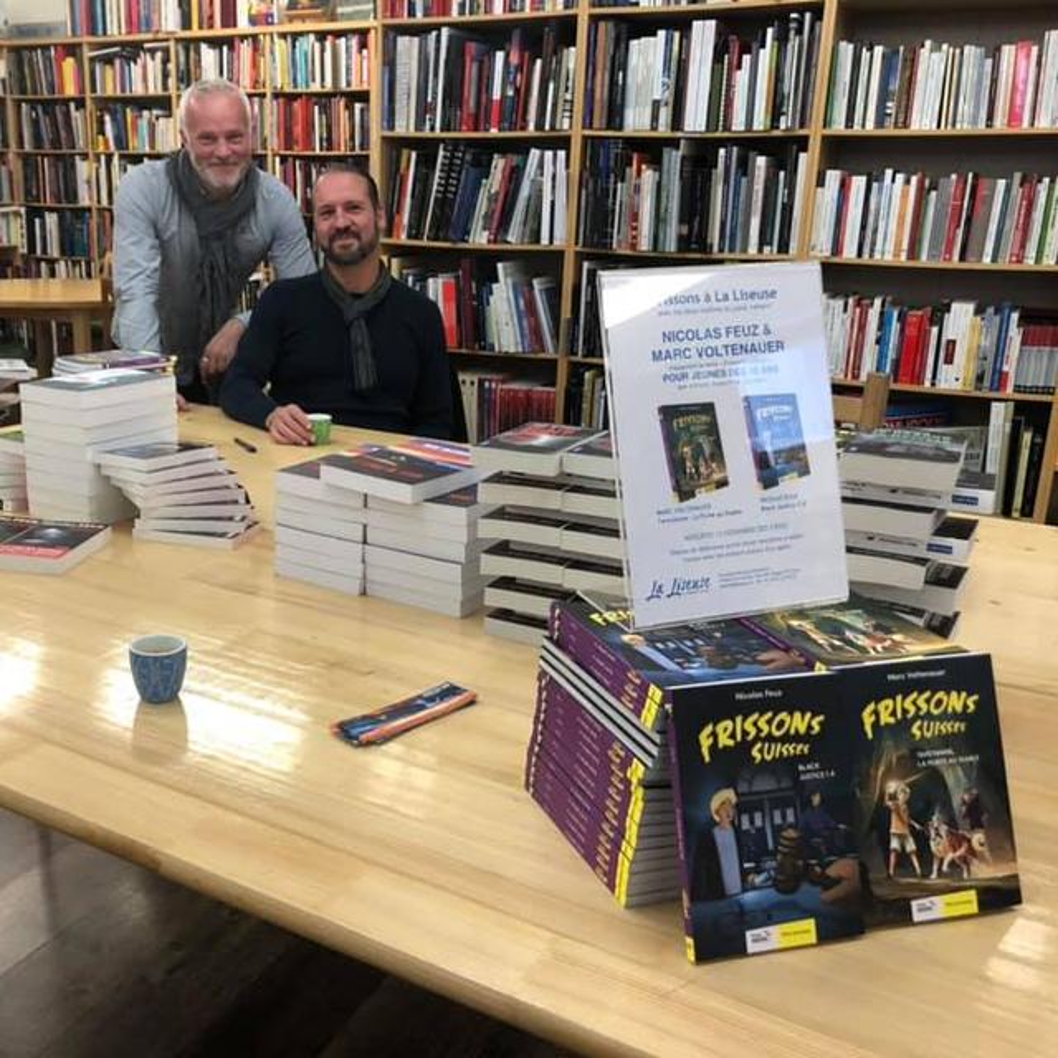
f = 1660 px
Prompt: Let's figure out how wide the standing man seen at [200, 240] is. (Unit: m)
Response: Approximately 0.428 metres.

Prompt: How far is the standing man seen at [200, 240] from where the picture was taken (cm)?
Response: I'd estimate 354.2 centimetres.

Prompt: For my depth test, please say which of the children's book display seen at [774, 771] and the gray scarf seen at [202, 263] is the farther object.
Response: Probably the gray scarf.

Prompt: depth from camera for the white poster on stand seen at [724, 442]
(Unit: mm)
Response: The camera is 1354 millimetres from the white poster on stand seen at [724, 442].

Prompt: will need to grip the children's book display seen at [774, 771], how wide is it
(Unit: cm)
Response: I'd say 27.0 centimetres.

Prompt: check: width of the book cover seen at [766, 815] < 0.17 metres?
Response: yep

